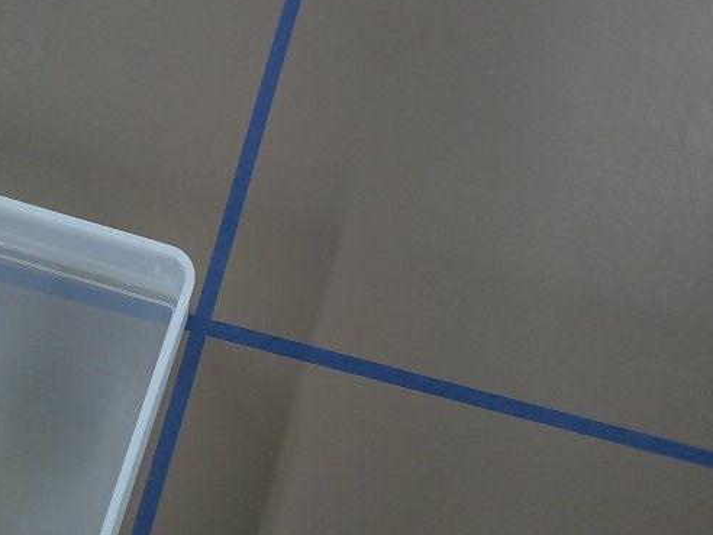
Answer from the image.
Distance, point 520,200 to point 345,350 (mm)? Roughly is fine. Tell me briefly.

Looks like 150 mm.

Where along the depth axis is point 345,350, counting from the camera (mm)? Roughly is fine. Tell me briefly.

Roughly 404 mm from the viewpoint.

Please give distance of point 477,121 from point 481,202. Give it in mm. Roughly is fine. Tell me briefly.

Roughly 55 mm in a straight line.

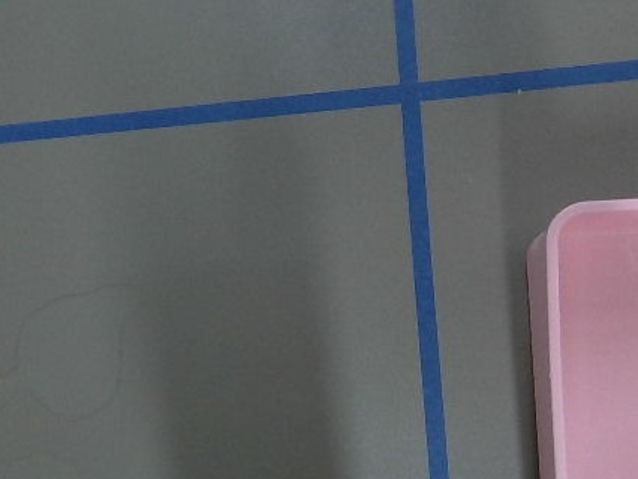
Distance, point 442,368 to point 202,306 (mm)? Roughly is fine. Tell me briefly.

Looks like 134 mm.

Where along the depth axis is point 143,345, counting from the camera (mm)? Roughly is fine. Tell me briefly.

Roughly 383 mm from the viewpoint.

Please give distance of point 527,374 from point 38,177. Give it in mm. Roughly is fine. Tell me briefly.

Roughly 288 mm in a straight line.

